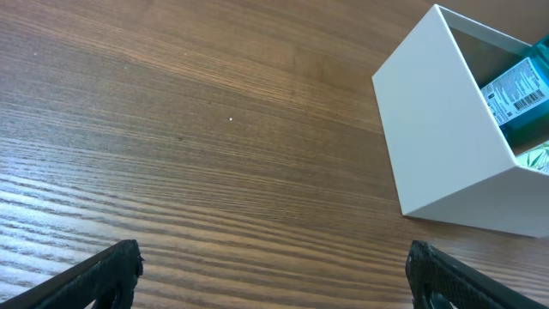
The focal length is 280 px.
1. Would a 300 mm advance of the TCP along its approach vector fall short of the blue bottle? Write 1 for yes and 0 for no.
0
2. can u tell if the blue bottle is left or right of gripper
Measured against the claw, the blue bottle lies right.
